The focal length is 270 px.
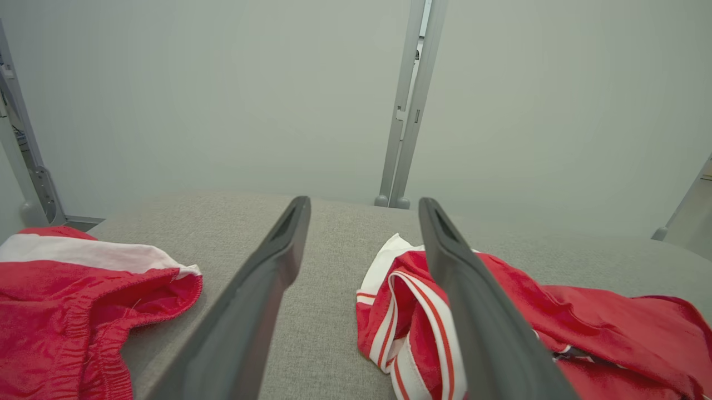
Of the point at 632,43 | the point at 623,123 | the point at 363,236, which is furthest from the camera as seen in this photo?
the point at 623,123

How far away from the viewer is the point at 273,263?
7.3 cm

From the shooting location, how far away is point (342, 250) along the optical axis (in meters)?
0.343

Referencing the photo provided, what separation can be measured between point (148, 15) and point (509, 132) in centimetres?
94.6

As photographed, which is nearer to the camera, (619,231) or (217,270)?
(217,270)

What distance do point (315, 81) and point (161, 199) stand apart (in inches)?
17.15

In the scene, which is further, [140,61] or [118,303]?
[140,61]

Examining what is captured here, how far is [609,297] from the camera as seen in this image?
0.879 ft

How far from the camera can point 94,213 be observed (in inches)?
32.54

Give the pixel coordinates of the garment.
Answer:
(528, 310)

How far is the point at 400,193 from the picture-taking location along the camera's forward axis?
81.5cm

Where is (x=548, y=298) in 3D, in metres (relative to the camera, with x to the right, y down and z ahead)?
(0.173, 0.096, 0.236)

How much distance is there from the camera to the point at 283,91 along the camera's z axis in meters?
0.688

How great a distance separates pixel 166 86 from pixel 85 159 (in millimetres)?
349

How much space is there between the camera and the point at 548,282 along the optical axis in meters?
0.332

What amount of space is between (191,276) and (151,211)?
0.210 meters

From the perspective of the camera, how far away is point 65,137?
2.371 feet

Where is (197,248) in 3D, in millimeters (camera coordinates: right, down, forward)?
(-186, 70, 321)
